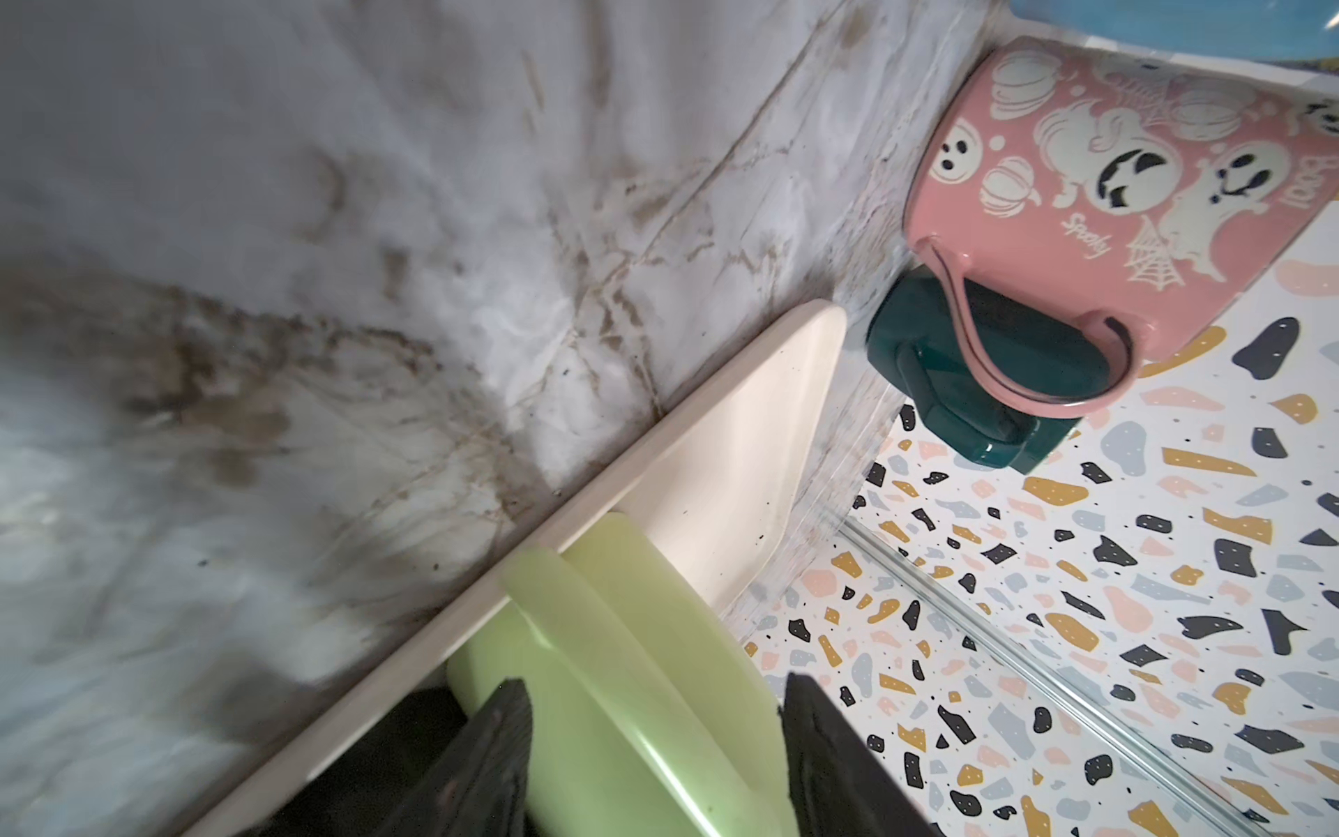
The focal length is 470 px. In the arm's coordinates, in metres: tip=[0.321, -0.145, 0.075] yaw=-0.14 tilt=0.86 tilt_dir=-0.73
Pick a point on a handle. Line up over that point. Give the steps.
Handle: pixel (565, 612)
Spot straight below the gripper: (608, 651)
Error right in the picture ≈ -0.001 m
Error up in the picture ≈ 0.003 m
Picture right, in the arm's axes = (cos(yaw), sin(yaw)) = (cos(-0.14), sin(-0.14)) = (0.990, -0.140)
Picture up, in the arm's axes = (-sin(yaw), cos(yaw)) = (0.140, 0.990)
Move = error right × picture right + error up × picture up = -0.001 × (0.990, -0.140) + 0.003 × (0.140, 0.990) = (-0.001, 0.003) m
Goal = tip + move = (0.321, -0.145) + (-0.001, 0.003) = (0.320, -0.142) m
Length of the move = √((-0.001)² + 0.003²) = 0.003 m
Lined up already (within 0.02 m)? 0.003 < 0.02, so yes
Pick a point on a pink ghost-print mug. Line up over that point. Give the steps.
Pink ghost-print mug: pixel (1123, 181)
Spot straight below the gripper: (608, 651)
Error right in the picture ≈ 0.224 m
Error up in the picture ≈ 0.030 m
Picture right, in the arm's axes = (cos(yaw), sin(yaw)) = (cos(-0.14), sin(-0.14)) = (0.990, -0.140)
Picture up, in the arm's axes = (-sin(yaw), cos(yaw)) = (0.140, 0.990)
Move = error right × picture right + error up × picture up = 0.224 × (0.990, -0.140) + 0.030 × (0.140, 0.990) = (0.226, -0.002) m
Goal = tip + move = (0.321, -0.145) + (0.226, -0.002) = (0.547, -0.147) m
Length of the move = √(0.226² + (-0.002)²) = 0.226 m
Lined up already (within 0.02 m)? 0.226 ≥ 0.02, so no
